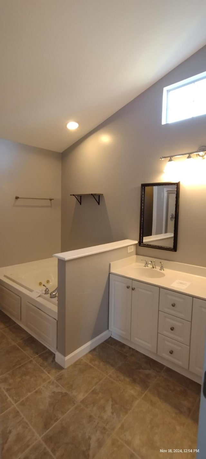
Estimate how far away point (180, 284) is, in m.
1.870
